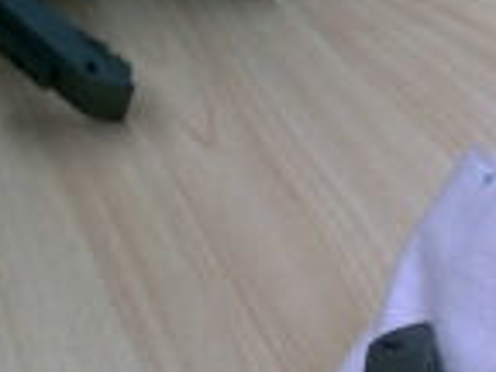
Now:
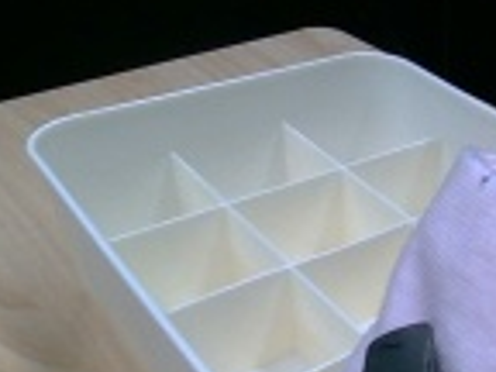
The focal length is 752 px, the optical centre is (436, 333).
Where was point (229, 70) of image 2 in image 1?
out of view
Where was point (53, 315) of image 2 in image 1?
out of view
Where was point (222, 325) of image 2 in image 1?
out of view
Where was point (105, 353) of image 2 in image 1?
out of view
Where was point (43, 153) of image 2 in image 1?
out of view
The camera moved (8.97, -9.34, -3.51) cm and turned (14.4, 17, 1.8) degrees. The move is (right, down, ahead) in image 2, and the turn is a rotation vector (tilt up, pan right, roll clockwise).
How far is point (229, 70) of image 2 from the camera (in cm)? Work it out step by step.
In image 1: out of view, so can't triangulate
Depth ≈ 57.3 cm
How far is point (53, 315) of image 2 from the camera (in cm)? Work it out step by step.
In image 1: out of view, so can't triangulate
Depth ≈ 35.2 cm
